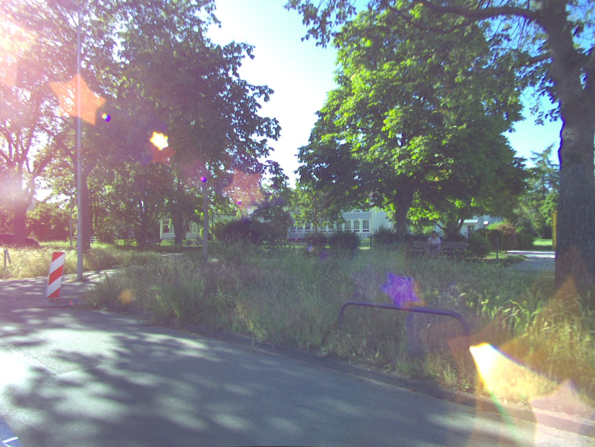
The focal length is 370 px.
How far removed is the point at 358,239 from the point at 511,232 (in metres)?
10.9

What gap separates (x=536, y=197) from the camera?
60.7 metres

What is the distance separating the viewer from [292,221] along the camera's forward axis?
20.3 m

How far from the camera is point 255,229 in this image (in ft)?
67.9

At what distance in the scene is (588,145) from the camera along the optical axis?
209 inches

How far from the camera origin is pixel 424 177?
15.0 metres

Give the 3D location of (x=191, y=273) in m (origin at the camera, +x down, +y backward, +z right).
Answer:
(1.05, -7.89, -2.29)

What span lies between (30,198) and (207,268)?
18.7 meters

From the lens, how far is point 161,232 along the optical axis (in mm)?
65387

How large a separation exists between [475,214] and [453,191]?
61.0 feet

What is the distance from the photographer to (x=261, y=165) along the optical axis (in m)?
10.5

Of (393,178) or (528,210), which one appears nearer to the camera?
(393,178)

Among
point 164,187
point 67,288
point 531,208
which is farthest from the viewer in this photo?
point 531,208

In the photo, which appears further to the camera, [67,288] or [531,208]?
[531,208]

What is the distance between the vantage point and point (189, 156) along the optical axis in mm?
11208

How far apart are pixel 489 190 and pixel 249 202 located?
48479mm

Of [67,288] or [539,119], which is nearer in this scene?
[539,119]

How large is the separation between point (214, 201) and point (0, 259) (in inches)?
626

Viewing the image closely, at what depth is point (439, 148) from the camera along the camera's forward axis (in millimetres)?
12604

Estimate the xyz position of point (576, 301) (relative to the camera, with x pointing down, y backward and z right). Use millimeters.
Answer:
(996, -5161, 3685)

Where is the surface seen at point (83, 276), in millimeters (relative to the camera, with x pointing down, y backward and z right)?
(1566, -10815, -6464)

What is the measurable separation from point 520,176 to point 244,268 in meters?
13.7

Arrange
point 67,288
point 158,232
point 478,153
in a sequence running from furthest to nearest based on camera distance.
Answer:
point 158,232
point 478,153
point 67,288
